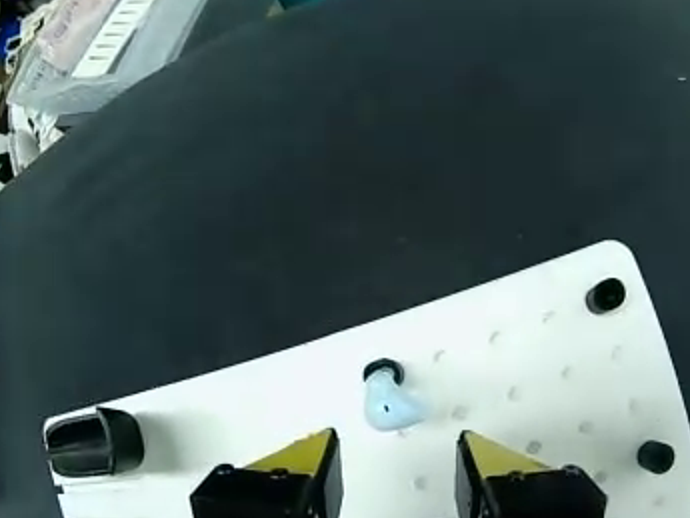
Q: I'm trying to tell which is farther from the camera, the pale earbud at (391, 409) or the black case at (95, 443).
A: The black case.
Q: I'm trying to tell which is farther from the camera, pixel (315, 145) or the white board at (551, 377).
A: Pixel (315, 145).
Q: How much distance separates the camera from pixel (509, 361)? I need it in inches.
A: ~5.2 inches.
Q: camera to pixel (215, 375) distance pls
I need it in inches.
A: ~6.3 inches.
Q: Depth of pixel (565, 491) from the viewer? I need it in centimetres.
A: ~6.9 centimetres.
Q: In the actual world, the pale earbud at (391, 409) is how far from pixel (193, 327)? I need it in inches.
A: ~4.1 inches.
